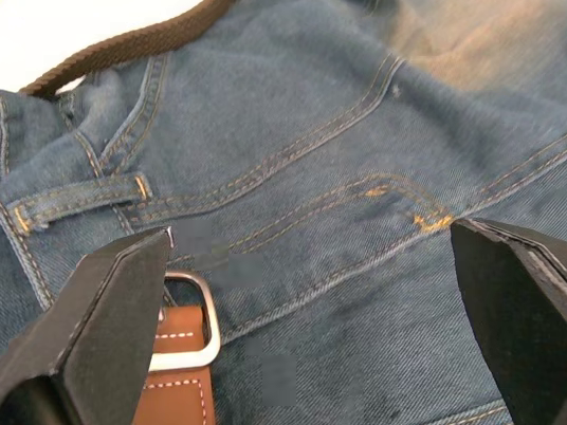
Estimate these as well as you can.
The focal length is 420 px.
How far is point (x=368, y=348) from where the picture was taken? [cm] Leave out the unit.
14.4
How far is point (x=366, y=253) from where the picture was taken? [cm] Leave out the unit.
16.2
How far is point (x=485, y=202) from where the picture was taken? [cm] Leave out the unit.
17.2
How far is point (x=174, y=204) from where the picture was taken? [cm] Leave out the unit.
17.7
